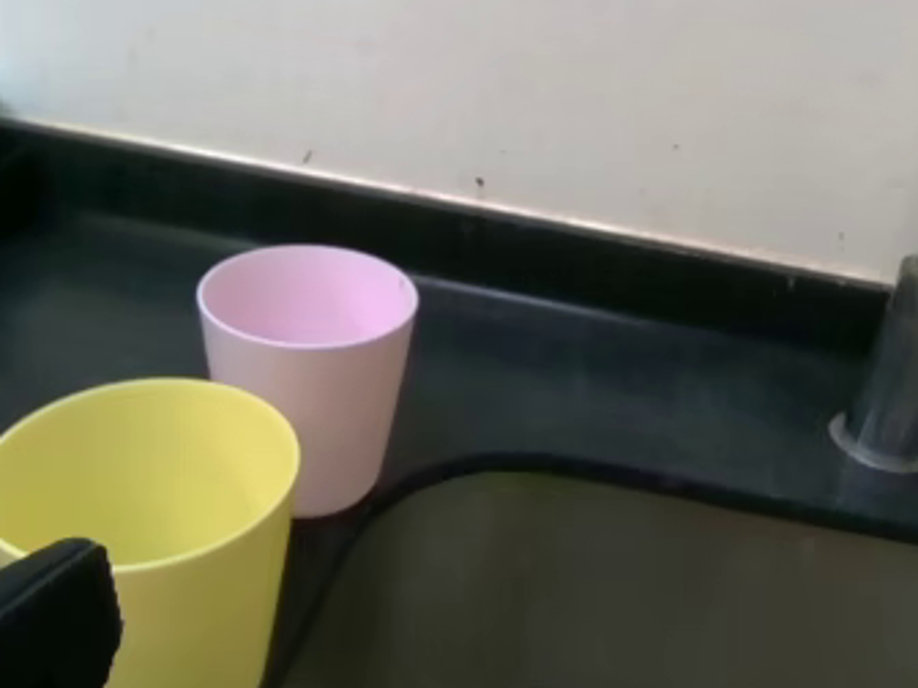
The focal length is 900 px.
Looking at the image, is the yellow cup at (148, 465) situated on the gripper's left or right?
left

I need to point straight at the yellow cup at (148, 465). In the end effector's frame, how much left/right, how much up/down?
left 12.1 cm, down 9.2 cm

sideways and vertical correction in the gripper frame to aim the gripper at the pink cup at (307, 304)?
left 9.9 cm, down 9.3 cm

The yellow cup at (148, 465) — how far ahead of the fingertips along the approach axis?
13.6 cm

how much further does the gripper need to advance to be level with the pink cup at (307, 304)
23.6 cm

